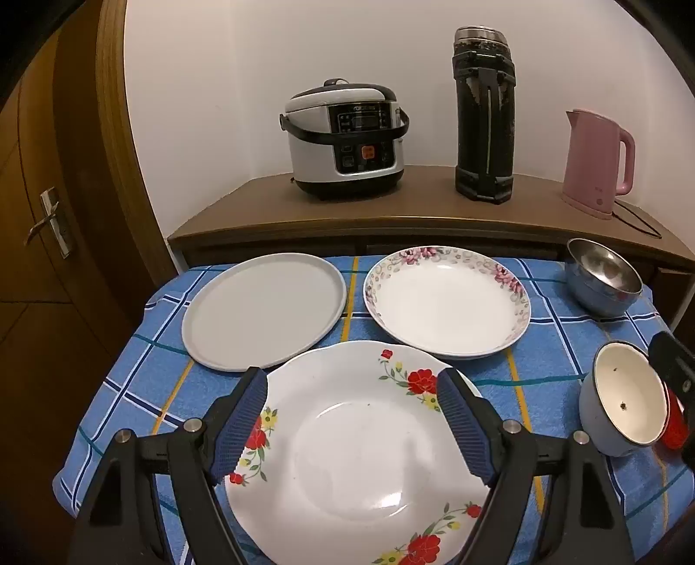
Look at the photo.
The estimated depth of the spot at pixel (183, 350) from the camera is ten inches.
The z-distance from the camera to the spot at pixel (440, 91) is twenty inches.
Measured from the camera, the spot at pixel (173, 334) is eleven inches away.
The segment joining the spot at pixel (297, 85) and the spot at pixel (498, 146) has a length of twenty-one inches.
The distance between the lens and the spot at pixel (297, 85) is twenty-one inches.
